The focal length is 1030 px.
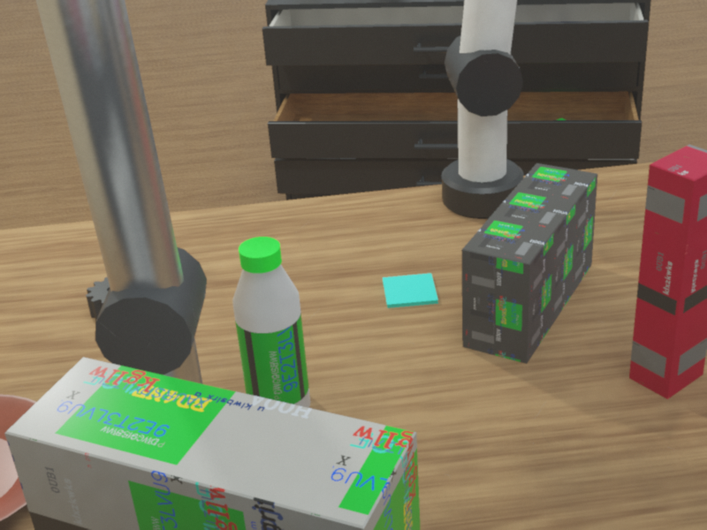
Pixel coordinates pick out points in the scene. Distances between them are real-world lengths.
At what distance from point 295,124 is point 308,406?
4.860 feet

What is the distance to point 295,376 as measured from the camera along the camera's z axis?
778 millimetres

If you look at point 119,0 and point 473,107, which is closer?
point 119,0

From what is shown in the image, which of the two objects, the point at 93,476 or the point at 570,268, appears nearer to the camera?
the point at 93,476

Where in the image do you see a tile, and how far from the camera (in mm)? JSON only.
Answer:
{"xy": [409, 291], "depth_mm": 934}

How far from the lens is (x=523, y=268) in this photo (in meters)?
0.792

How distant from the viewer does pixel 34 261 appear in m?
1.032

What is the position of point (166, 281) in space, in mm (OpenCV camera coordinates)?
(-108, 9, 598)

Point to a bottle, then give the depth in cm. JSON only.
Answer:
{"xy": [269, 326], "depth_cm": 74.5}

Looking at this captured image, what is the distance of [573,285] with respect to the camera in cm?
91.6

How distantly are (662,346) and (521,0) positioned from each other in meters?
1.545

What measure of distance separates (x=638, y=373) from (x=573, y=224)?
143 millimetres

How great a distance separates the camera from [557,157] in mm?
2183

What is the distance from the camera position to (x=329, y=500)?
1.369 feet

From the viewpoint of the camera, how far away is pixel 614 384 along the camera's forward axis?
808mm

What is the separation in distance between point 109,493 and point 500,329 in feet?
1.443

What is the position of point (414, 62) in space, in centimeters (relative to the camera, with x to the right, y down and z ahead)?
(12.9, -42.6, 216.2)

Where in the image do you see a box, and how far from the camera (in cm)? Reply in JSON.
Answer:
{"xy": [528, 261], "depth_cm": 78.9}

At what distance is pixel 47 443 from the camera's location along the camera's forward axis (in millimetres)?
459
